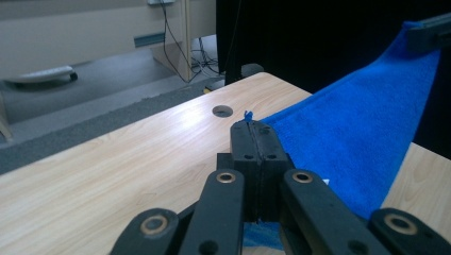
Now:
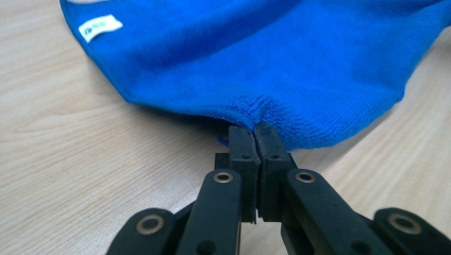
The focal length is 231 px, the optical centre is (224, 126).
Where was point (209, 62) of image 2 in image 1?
hidden
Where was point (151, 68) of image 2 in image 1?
hidden
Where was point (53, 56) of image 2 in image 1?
[112, 215]
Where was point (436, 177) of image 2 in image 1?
out of view
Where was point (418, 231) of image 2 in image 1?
on the gripper
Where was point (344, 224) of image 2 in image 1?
on the gripper
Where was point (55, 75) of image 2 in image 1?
[114, 229]
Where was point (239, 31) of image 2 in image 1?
hidden
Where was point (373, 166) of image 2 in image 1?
out of view
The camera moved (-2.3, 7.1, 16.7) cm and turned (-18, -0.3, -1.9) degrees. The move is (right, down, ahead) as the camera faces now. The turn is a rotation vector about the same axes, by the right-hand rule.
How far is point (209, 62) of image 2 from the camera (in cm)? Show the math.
Match in image 1: hidden, so can't triangulate
Depth by eye ~ 20.0 cm
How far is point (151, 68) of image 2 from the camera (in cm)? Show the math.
Match in image 1: hidden, so can't triangulate
Depth by eye ~ 18.7 cm
